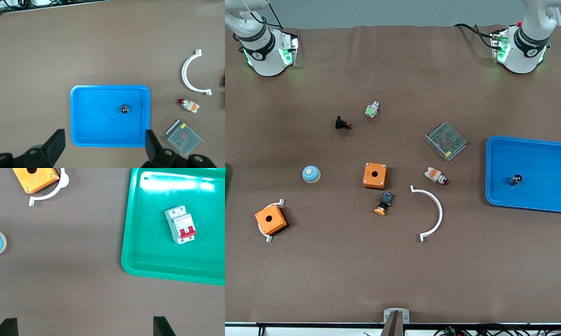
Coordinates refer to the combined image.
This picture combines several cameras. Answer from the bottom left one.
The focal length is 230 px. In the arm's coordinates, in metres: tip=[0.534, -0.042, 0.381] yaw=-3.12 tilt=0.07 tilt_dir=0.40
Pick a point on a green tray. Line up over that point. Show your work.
Green tray: at (135, 213)
Spot straight below the gripper: (105, 240)
Gap right in the image ≈ 0.069 m
Gap up in the image ≈ 0.063 m
Image right, in the arm's axes = (cos(yaw), sin(yaw)) = (cos(-3.12), sin(-3.12)) = (-1.000, -0.022)
Image up, in the arm's axes = (-sin(yaw), cos(yaw)) = (0.022, -1.000)
Move = gap right × image right + gap up × image up = 0.069 × (-1.000, -0.022) + 0.063 × (0.022, -1.000) = (-0.068, -0.065) m
Goal = tip + move = (0.534, -0.042) + (-0.068, -0.065) = (0.466, -0.107) m
Length of the move = √((-0.068)² + (-0.065)²) = 0.094 m
Lined up to begin with (within 0.02 m)? 0.094 ≥ 0.02, so no
